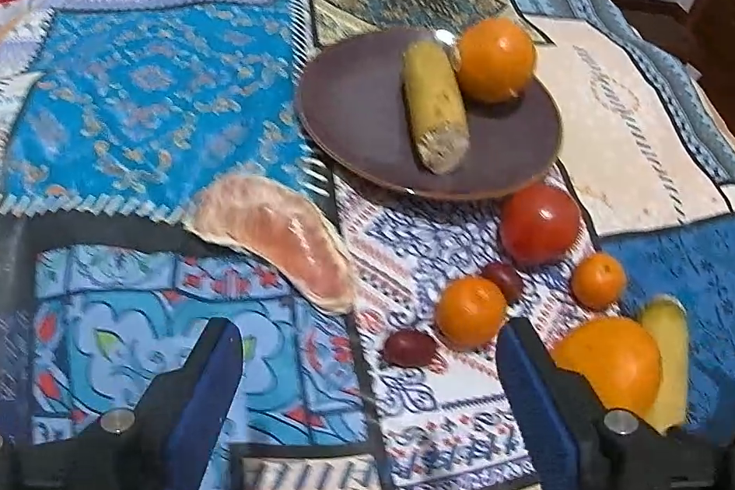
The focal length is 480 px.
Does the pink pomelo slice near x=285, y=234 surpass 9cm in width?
No.
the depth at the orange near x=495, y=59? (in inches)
Around 12.8in.
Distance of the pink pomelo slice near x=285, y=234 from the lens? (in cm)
It's roughly 25.6cm from the lens.
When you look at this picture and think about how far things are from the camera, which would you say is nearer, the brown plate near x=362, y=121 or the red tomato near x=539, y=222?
That would be the red tomato.
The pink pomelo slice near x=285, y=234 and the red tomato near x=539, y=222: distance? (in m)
That's roughly 0.141m.
